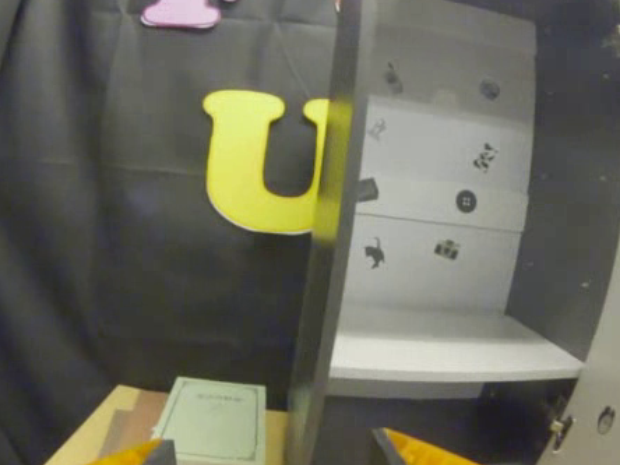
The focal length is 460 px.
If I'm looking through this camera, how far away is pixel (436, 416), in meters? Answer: 0.709 m
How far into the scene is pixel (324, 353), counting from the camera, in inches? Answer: 18.3 in
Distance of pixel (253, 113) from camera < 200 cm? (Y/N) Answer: Y
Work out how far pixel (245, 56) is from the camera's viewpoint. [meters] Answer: 0.912 m
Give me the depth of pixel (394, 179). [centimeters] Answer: 74.4 cm
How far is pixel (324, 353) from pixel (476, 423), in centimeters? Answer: 42.4 cm
